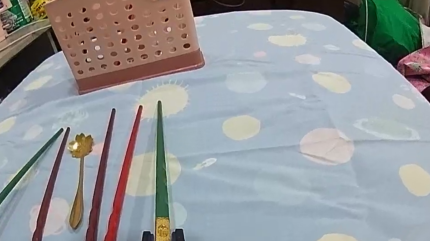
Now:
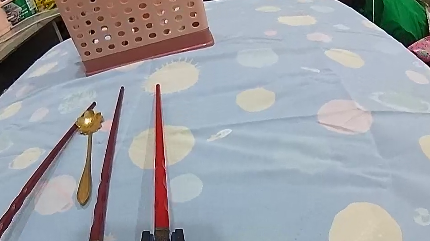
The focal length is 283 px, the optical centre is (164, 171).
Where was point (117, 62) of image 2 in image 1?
[109, 81]
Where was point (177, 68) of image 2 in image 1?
[167, 90]
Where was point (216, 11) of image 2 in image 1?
[208, 28]
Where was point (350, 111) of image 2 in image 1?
[333, 140]
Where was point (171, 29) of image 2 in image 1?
[162, 50]
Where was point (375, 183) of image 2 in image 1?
[351, 215]
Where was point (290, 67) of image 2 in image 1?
[277, 92]
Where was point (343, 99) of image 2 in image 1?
[327, 127]
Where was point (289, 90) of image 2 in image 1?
[275, 118]
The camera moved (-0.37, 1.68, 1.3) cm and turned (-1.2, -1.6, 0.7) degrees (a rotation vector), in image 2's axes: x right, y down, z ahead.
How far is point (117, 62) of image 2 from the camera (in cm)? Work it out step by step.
In image 1: (109, 81)
Lens distortion: too large to triangulate
Depth ≈ 35.9 cm
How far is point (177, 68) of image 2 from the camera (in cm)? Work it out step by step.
In image 1: (167, 90)
Lens distortion: too large to triangulate
Depth ≈ 30.7 cm
